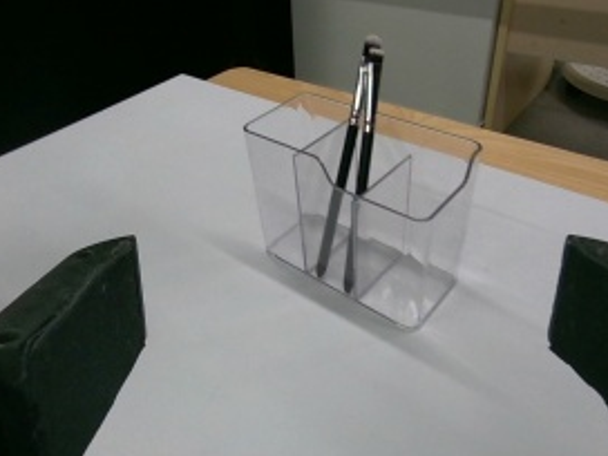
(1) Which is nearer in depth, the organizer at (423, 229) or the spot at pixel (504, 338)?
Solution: The organizer at (423, 229).
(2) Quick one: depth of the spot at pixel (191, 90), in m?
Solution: 0.60 m.
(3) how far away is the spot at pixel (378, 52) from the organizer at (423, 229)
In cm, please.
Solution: 11 cm.
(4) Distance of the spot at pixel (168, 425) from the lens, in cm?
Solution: 26 cm.
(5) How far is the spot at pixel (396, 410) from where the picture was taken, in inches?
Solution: 10 in.
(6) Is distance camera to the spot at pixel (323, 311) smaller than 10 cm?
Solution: Nope.
